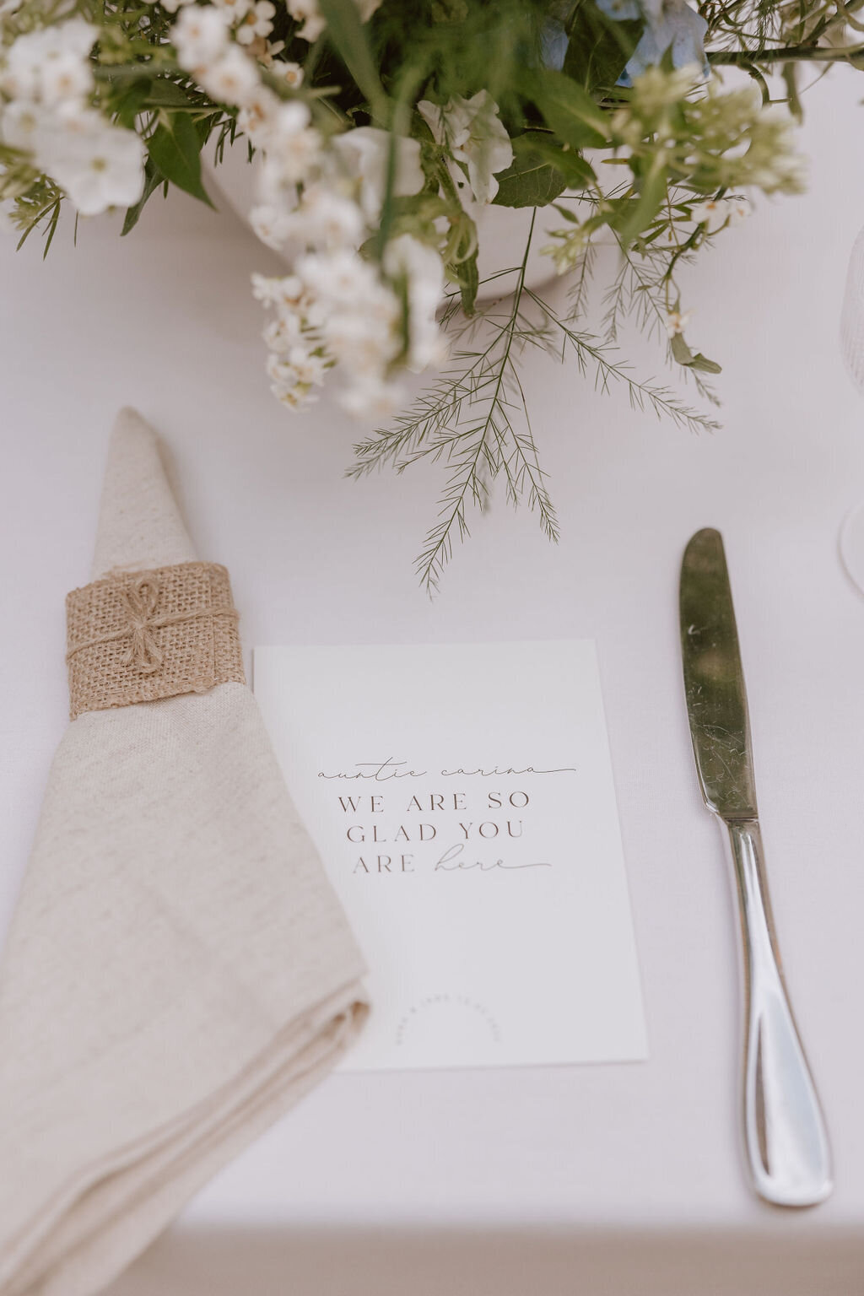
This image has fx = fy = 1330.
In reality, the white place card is 92mm wide.
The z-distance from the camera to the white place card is 418mm.
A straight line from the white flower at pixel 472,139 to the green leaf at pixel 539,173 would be 44mm long.
